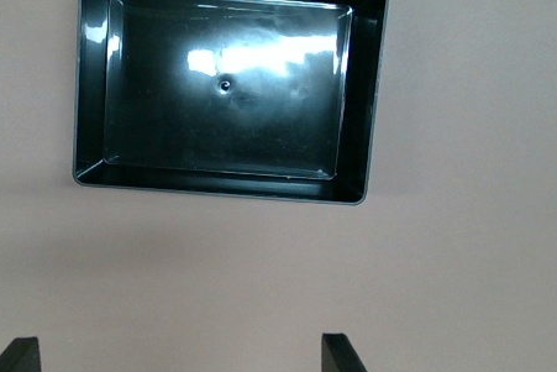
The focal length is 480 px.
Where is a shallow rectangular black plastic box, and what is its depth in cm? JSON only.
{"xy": [227, 78], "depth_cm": 59.0}
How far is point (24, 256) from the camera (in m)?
0.635
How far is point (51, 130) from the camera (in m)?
0.610
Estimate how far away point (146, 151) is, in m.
0.603
